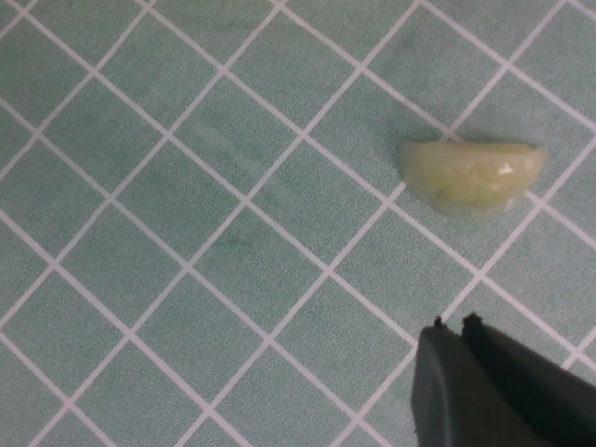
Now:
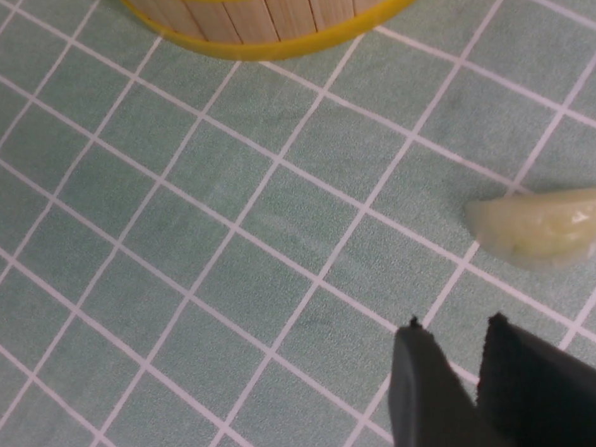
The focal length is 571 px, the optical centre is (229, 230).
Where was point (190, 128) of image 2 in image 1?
[133, 20]
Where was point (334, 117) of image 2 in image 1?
[287, 35]
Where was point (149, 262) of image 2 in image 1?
[70, 158]
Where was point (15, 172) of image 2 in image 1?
out of view
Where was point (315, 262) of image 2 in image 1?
[246, 182]
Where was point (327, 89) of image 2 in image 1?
[285, 3]
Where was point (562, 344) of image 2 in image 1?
[465, 289]
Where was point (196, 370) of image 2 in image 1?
[108, 276]
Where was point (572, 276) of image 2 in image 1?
[485, 227]
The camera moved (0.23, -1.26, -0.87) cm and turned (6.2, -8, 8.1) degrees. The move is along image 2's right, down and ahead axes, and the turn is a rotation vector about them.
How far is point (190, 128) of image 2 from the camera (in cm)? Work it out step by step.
Match in image 1: (133, 20)
Lens distortion: small
Corrected for the turn = (133, 20) rotated by (-6.2, 8, -8.1) degrees = (192, 100)
Disparity in y = 100 − 128 = -28 px
Pixels from centre = 100 − 230 = -130 px
Depth = (focal length × move down − pixels from centre × move ahead) ÷ disparity = (571 × (-1.26) − (-130) × (-0.87)) ÷ (-28) = (-719.46 − 113.1) ÷ (-28) = -832.56 ÷ (-28) = 29.7 cm
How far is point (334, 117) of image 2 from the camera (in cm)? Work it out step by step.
Match in image 1: (287, 35)
Lens distortion: small
Corrected for the turn = (287, 35) rotated by (-6.2, 8, -8.1) degrees = (342, 87)
Disparity in y = 87 − 117 = -30 px
Pixels from centre = 87 − 230 = -143 px
Depth = (focal length × move down − pixels from centre × move ahead) ÷ disparity = (571 × (-1.26) − (-143) × (-0.87)) ÷ (-30) = (-719.46 − 124.41) ÷ (-30) = -843.87 ÷ (-30) = 28.1 cm
